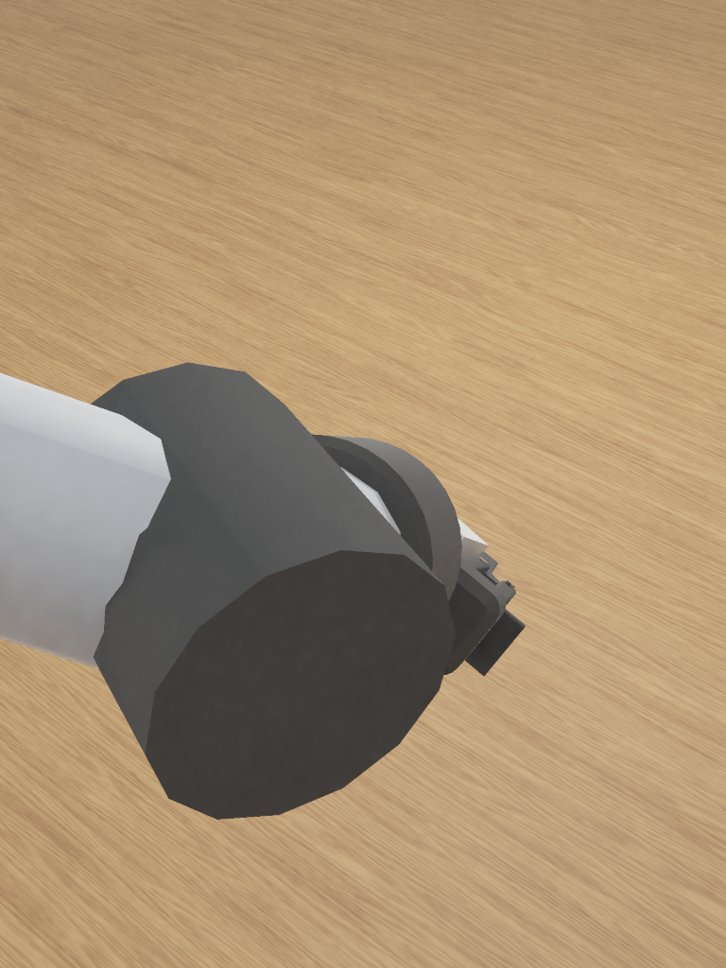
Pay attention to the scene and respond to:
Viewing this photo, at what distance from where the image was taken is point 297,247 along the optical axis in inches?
116.59

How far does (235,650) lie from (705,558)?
1.94 m

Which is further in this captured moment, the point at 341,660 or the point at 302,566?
the point at 341,660

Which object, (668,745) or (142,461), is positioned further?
(668,745)

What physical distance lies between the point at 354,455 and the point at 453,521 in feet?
0.20

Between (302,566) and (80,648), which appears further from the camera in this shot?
(80,648)

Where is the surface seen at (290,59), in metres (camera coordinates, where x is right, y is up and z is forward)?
(-0.209, 1.230, 3.902)

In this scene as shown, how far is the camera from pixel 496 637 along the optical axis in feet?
1.57

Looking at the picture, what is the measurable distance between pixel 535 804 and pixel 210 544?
1.52 m

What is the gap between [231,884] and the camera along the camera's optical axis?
1.63 meters

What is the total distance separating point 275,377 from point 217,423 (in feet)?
7.32

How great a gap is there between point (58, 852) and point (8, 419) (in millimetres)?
1475

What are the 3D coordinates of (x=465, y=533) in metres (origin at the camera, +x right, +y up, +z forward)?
(0.045, -0.022, 0.593)

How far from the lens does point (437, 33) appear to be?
161.16 inches

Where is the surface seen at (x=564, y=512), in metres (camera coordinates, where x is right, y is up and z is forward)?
(0.332, -0.047, 2.217)

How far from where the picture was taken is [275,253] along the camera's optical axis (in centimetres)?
293.5

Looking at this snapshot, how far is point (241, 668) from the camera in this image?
0.28 meters

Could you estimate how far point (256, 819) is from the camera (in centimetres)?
170.8

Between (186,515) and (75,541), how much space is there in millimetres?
25

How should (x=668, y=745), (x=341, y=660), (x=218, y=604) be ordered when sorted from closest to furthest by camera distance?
(x=218, y=604), (x=341, y=660), (x=668, y=745)

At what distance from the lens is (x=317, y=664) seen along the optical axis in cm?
29.6

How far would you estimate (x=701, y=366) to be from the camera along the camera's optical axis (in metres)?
2.59

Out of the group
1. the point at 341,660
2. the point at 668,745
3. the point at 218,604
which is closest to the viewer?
the point at 218,604
